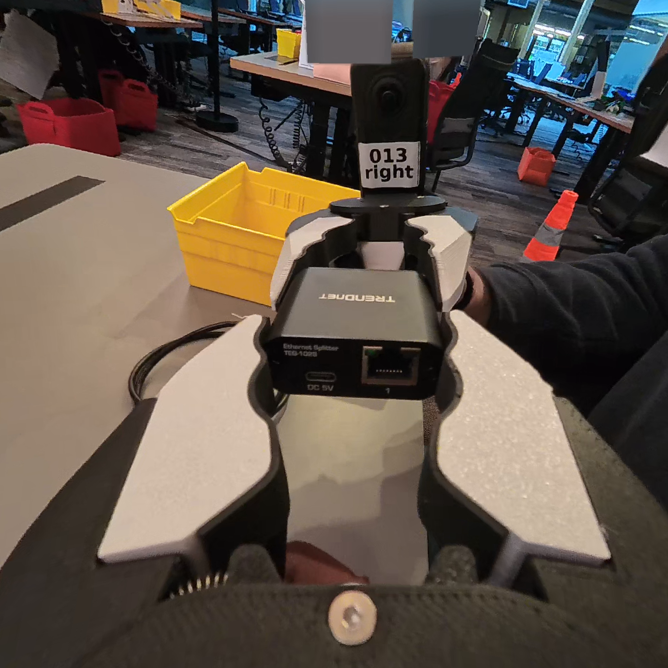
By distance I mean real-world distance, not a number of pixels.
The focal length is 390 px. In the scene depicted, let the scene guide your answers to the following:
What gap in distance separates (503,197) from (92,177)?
3572 millimetres

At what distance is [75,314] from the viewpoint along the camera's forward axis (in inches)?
17.37

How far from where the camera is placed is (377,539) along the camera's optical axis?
29.4 centimetres

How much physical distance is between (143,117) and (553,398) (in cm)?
380.4

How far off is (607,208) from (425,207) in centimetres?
270.1

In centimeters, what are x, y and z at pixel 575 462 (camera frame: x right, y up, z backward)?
(4.6, -2.4, -7.1)

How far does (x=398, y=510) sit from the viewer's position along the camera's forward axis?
314 mm

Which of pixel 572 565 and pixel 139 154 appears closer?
pixel 572 565

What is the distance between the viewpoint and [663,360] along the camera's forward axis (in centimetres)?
28.4

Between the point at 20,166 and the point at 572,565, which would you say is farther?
the point at 20,166

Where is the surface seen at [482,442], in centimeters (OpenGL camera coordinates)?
(3.0, -2.2, -7.6)

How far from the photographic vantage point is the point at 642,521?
2.36 inches

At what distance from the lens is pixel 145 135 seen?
316.3 centimetres

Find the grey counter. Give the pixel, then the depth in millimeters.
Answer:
(21,335), 407 millimeters

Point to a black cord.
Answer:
[172,348]

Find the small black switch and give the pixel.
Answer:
(355,333)

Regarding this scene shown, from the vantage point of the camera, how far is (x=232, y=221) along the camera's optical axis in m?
0.597

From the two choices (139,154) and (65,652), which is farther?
(139,154)

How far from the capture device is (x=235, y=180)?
58.8cm

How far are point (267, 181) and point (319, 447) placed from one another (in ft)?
1.419
